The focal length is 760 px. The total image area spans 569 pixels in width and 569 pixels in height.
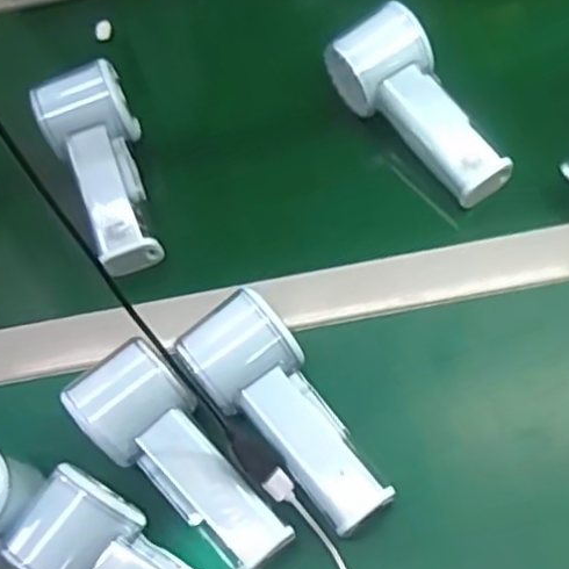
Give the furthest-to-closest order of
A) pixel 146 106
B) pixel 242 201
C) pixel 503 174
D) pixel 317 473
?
pixel 242 201, pixel 146 106, pixel 503 174, pixel 317 473

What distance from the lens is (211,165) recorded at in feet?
2.805

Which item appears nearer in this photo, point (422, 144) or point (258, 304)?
point (258, 304)

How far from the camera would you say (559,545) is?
411 millimetres

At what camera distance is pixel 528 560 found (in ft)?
1.344

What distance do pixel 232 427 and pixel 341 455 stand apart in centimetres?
6.5

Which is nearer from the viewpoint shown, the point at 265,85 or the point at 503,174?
the point at 503,174

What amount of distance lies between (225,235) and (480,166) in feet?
1.374

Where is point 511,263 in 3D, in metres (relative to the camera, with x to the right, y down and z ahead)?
(0.146, -0.014, 0.482)

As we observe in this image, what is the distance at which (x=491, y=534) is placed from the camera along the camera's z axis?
41.7cm

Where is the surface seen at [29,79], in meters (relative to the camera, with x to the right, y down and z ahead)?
(-0.229, -0.182, 0.742)

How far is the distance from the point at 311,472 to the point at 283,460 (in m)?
0.018

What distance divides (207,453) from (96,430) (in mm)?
62

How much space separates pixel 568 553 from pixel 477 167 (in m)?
0.251

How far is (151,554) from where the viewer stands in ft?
1.333

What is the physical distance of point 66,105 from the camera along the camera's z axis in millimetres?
560

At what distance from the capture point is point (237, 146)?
86.3cm

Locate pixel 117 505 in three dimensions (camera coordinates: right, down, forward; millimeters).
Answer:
(-92, 122, 413)

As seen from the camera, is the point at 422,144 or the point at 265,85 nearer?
the point at 422,144

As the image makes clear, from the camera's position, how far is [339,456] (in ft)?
1.361

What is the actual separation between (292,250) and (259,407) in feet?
1.602

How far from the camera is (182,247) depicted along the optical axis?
85.2cm

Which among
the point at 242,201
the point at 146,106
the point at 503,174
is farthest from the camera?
the point at 242,201
